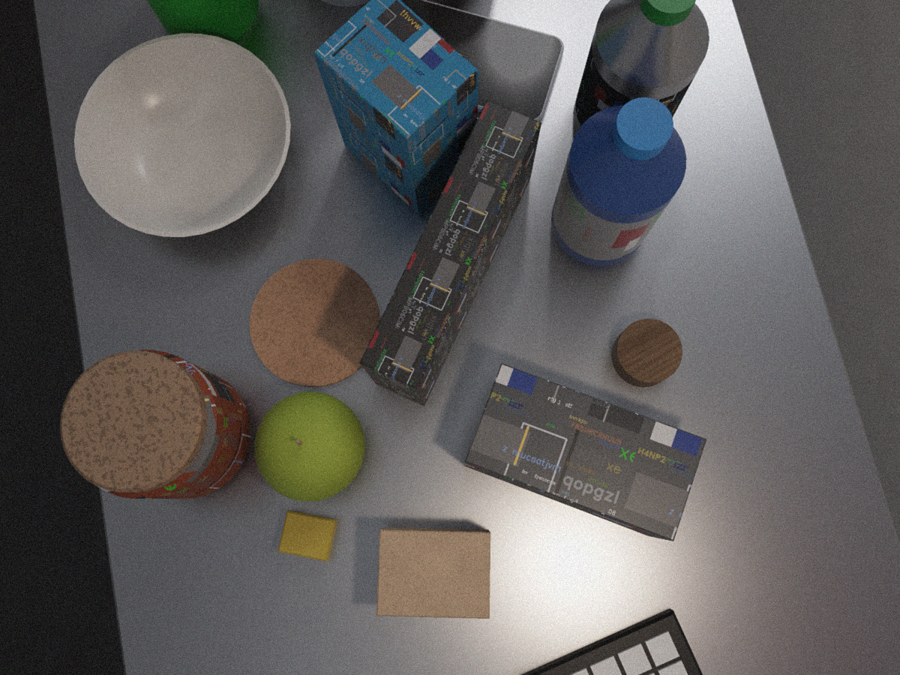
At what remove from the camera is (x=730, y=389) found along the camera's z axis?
0.587m

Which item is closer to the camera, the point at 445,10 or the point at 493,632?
the point at 493,632

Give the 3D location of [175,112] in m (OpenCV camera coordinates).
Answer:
(-0.200, -0.164, 0.627)

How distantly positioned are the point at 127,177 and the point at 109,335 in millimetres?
113

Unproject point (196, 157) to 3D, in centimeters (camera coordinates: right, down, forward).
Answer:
(-18.3, -13.0, 62.1)

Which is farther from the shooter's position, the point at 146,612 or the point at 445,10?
the point at 445,10

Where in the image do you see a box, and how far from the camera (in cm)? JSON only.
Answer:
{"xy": [453, 254], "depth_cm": 50.9}

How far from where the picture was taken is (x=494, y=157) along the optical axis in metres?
0.520

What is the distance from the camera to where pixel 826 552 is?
566mm

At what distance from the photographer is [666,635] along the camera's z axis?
1.779 ft

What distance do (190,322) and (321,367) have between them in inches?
3.91

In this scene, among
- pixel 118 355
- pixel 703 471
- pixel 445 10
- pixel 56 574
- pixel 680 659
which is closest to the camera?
pixel 118 355

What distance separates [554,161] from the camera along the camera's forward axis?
2.034 ft

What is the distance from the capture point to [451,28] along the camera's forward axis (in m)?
0.632

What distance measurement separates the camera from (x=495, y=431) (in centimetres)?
51.2

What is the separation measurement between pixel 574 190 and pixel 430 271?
0.098 meters

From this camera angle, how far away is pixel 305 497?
0.534 meters

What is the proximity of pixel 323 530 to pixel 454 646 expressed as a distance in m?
0.113
